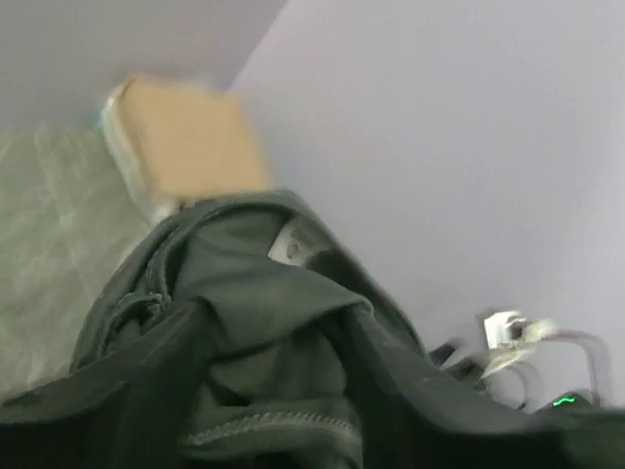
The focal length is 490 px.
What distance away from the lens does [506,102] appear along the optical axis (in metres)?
0.692

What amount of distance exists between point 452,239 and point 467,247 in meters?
0.026

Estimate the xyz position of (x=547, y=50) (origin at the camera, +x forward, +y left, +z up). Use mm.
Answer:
(652, -304, 237)

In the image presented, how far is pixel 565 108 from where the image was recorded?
0.655 m

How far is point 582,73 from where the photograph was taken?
636mm

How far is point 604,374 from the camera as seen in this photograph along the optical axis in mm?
695

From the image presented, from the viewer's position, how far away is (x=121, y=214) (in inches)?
26.38

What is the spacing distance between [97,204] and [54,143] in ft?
0.356

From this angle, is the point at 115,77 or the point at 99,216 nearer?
the point at 99,216

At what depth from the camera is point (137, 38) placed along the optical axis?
0.676 metres

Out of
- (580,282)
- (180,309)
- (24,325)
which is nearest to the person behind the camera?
(180,309)

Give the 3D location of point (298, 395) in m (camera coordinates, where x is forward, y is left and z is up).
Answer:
(0.146, 0.004, -0.048)

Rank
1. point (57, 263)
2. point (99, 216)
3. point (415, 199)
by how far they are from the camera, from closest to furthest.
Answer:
point (57, 263) → point (99, 216) → point (415, 199)

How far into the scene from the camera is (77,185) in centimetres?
65.3

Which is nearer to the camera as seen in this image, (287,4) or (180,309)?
(180,309)

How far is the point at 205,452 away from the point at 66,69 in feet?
2.134

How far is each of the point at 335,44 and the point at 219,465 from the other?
781 millimetres

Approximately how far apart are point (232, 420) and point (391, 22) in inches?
29.09

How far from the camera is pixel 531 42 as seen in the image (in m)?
0.660

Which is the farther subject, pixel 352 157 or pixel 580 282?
pixel 352 157

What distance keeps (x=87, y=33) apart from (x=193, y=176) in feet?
0.732

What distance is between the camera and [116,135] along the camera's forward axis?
29.26 inches

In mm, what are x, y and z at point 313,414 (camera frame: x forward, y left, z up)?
(139, 0, -52)
